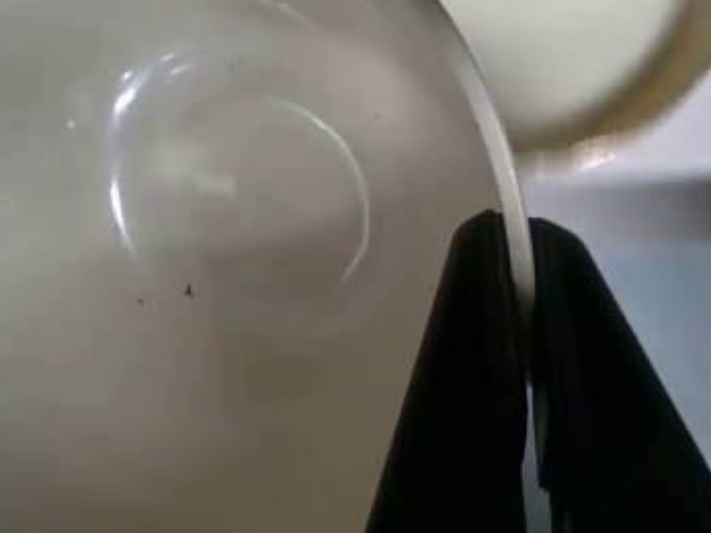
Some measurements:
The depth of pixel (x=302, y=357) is 19cm.
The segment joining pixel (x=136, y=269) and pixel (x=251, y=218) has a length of 4cm.
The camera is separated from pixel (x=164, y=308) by 20cm.
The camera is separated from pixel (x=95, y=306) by 20cm.
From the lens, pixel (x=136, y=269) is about 21cm away.
